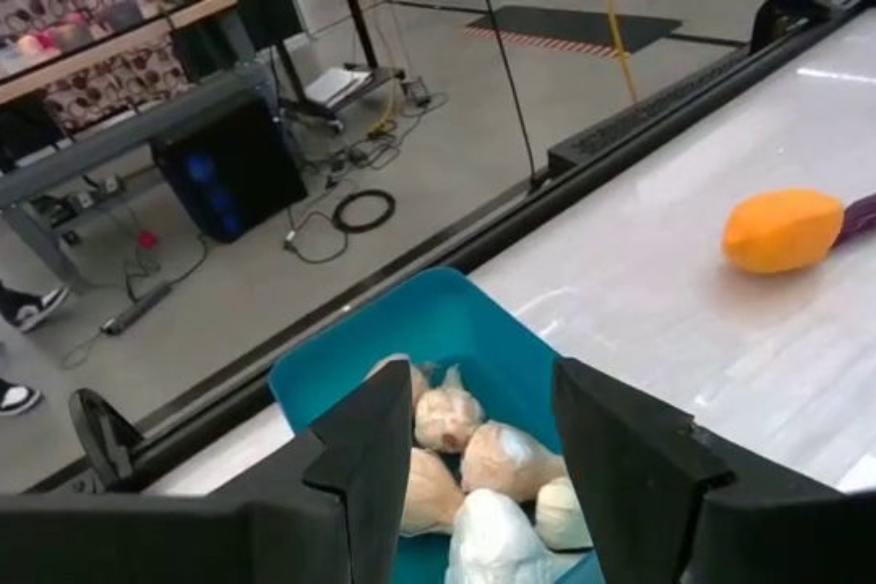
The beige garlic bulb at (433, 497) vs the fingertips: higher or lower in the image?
Lower.
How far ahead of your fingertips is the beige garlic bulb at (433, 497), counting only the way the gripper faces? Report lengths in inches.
4.5 inches.
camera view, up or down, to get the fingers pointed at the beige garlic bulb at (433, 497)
Down.
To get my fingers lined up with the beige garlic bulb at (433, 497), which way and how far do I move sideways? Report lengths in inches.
Left 0.3 inches.
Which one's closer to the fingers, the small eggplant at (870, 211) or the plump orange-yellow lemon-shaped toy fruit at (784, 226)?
The plump orange-yellow lemon-shaped toy fruit.
